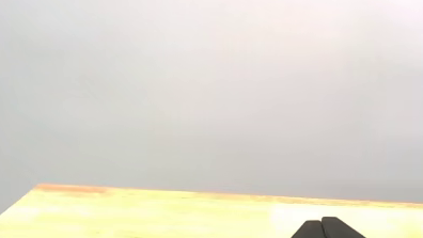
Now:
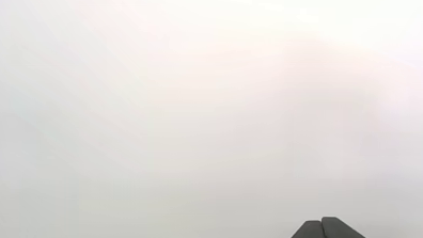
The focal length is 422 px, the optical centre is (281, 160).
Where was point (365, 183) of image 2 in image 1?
out of view
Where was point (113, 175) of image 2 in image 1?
[172, 117]
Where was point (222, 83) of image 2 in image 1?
[284, 27]
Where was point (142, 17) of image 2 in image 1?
out of view
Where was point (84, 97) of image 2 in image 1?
[147, 36]
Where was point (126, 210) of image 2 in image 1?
[183, 153]
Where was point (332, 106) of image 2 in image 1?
[398, 56]
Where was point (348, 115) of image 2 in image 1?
[415, 67]
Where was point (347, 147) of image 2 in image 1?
[411, 102]
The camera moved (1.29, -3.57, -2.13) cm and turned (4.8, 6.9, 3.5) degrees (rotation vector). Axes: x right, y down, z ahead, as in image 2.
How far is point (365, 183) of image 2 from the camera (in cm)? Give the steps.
Same point in image 1: out of view, so can't triangulate
Estimated depth ≈ 108.9 cm
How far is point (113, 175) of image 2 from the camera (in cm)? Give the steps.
Same point in image 1: (172, 117)
Lens distortion: small
Without the rotation = (172, 117) rotated by (-4.8, -6.9, -3.5) degrees = (115, 160)
Shift in y = 160 − 175 = -15 px
Pixels from centre = 160 − 160 = 0 px
Depth = (focal length × move down − pixels from centre × move ahead) / shift = (422 × (-3.57) − 0 × (-2.13)) / (-15) = (-1506.54 − 0) / (-15) = -1506.54 / (-15) = 100.4 cm
